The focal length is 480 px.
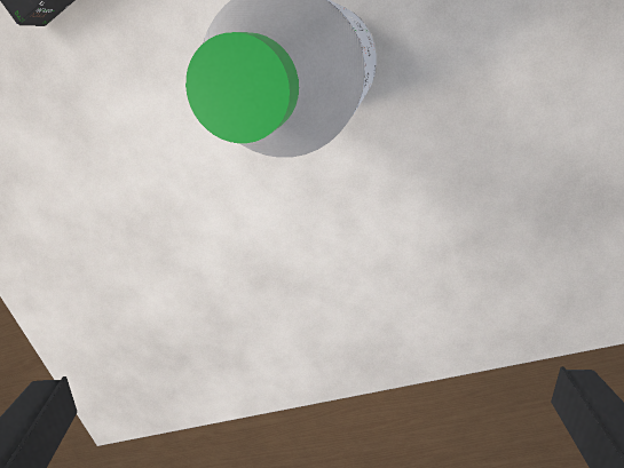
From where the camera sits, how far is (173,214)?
33.5 cm

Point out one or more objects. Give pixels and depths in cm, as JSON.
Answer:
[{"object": "bottle", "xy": [263, 76], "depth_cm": 13.1}]

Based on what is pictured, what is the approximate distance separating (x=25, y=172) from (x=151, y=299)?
125mm

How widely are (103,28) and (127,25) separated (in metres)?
0.016

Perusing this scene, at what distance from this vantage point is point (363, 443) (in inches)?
52.62

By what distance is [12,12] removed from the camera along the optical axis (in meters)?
0.277

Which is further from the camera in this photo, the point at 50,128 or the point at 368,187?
the point at 50,128

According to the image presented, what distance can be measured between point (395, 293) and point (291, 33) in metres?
0.215

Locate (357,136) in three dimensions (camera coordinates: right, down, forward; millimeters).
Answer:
(28, -59, 292)

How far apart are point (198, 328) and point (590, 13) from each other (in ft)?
1.055

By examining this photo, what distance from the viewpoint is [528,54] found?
0.847ft

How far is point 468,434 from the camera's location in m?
1.262

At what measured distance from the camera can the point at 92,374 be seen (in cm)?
40.6

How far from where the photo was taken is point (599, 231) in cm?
28.8

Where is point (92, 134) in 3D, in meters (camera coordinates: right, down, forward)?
(-0.146, -0.066, 0.323)

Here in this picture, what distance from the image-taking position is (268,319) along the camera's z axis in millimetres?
354
